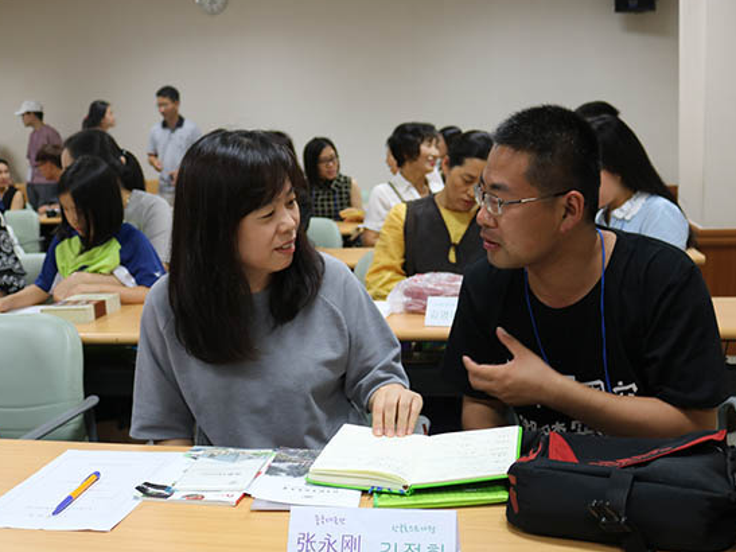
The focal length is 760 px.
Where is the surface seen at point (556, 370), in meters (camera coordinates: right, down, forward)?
(0.41, 0.21, 1.64)

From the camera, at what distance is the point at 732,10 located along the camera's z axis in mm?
3947

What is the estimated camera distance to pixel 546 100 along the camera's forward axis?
7504 millimetres

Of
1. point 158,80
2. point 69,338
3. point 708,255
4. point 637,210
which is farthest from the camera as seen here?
point 158,80

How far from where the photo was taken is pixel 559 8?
7.29 meters

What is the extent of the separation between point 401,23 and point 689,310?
265 inches

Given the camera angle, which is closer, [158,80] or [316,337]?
[316,337]

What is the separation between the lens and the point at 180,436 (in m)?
1.78

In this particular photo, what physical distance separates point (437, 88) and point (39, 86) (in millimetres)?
4774

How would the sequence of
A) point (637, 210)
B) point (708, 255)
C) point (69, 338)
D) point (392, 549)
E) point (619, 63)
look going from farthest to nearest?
point (619, 63), point (708, 255), point (637, 210), point (69, 338), point (392, 549)

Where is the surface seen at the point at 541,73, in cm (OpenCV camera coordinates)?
(171, -199, 743)

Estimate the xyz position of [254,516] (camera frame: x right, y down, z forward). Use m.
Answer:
(-0.19, 0.41, 1.30)

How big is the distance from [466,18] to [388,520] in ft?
23.4

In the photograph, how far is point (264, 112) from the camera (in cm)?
829

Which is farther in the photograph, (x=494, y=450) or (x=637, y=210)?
(x=637, y=210)

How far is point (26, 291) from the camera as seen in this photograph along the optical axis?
3.21 meters

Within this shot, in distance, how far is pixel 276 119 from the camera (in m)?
8.29

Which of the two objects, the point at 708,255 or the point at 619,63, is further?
the point at 619,63

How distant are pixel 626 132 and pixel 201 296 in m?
1.79

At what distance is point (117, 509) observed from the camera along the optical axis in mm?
1341

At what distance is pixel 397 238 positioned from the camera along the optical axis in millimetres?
3229

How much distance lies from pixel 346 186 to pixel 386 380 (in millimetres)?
4293

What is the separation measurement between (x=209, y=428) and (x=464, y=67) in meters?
6.50
